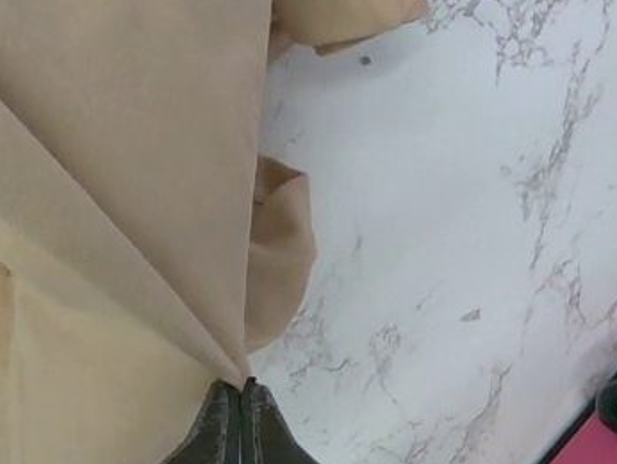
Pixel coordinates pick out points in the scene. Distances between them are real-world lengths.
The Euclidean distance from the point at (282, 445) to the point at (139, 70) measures 13.5cm.
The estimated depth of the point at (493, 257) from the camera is 37.3cm.
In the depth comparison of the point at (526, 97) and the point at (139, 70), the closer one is the point at (139, 70).
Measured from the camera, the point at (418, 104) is 34.1cm away.
